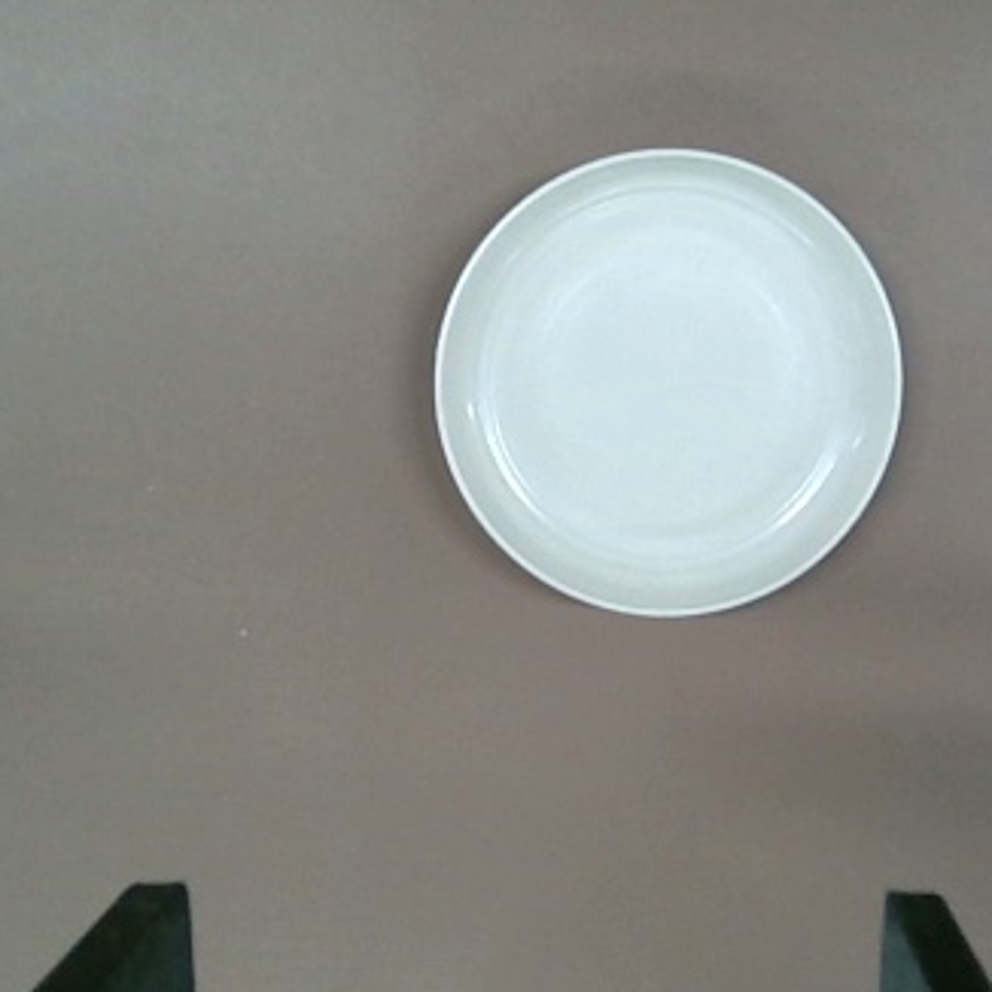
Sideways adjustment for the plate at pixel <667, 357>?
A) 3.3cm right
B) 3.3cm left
A) 3.3cm right
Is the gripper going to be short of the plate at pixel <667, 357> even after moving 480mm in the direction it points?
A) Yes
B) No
B) No
